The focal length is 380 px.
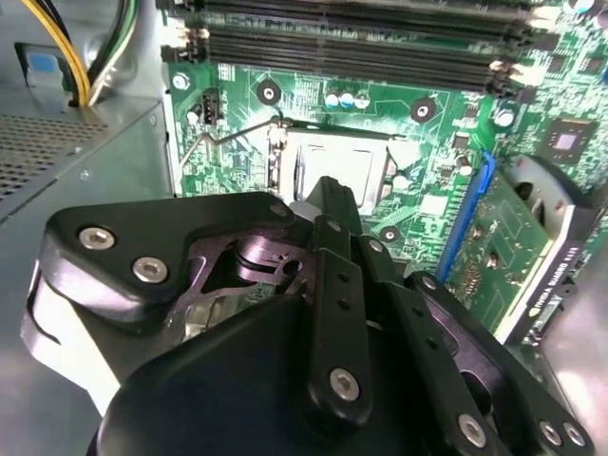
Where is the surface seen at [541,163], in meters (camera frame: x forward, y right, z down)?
(0.153, 0.098, -0.025)

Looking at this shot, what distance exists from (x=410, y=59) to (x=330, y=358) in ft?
0.464

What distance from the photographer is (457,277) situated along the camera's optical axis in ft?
0.676

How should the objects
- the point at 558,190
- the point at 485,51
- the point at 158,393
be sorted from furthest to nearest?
the point at 485,51, the point at 558,190, the point at 158,393

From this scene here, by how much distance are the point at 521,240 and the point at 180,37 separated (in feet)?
0.530

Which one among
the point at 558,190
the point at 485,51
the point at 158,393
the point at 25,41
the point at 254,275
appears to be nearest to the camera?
the point at 158,393

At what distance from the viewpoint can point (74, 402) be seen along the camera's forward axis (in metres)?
0.149

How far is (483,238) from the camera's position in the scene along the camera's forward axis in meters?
0.181

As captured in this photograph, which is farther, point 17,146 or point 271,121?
point 271,121

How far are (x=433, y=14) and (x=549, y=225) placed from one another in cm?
9.4

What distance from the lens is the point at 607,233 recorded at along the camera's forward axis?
0.208 metres

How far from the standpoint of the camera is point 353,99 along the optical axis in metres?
0.180

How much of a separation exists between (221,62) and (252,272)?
0.109 metres

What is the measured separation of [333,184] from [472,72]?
79mm

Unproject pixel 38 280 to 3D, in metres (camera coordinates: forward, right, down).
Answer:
(0.071, -0.051, 0.011)

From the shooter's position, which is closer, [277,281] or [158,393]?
[158,393]

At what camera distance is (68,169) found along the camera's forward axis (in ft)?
0.431

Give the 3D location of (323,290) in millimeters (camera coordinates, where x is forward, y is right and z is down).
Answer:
(84, 4, 14)

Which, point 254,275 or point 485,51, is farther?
point 485,51

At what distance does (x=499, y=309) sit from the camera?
0.521ft

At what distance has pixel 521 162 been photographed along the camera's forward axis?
0.163 metres

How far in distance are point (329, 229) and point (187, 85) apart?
0.115 m

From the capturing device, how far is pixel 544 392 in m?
0.092
